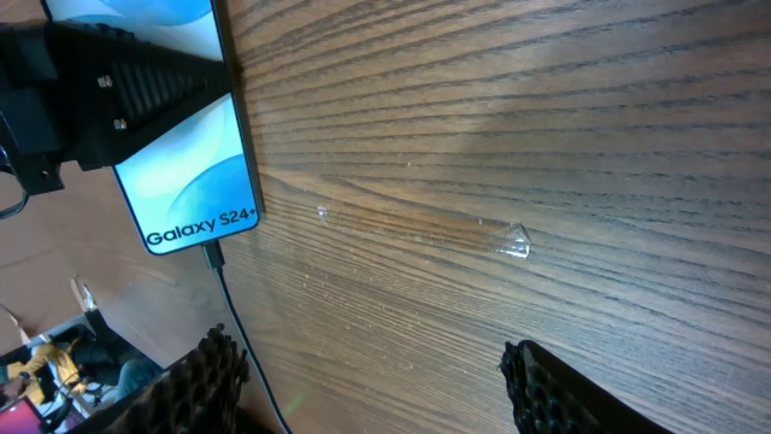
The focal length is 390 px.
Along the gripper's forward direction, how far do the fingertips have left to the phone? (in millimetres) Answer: 163
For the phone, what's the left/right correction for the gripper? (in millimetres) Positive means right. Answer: -126
